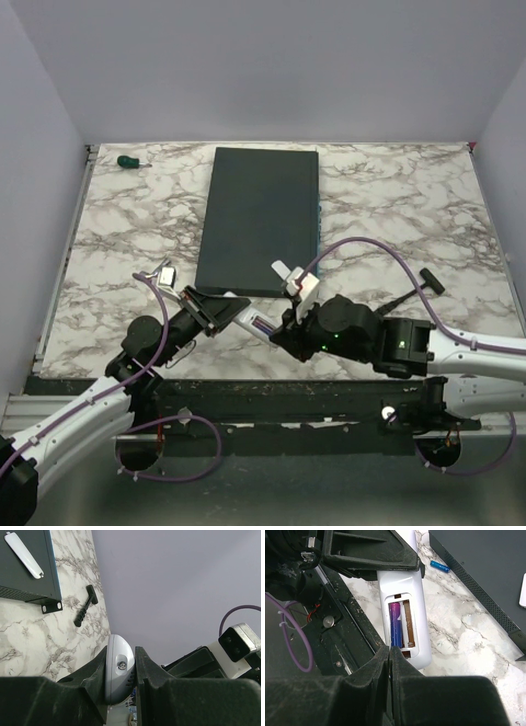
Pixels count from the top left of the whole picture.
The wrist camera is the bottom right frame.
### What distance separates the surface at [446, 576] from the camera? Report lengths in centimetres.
32.9 cm

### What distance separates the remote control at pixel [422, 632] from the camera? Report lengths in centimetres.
15.1 cm

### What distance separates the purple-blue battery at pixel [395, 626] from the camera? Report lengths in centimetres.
15.1 cm

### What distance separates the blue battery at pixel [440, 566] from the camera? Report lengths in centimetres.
32.7 cm

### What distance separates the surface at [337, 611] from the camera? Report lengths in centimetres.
37.2 cm

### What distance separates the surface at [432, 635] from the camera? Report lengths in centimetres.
31.2 cm

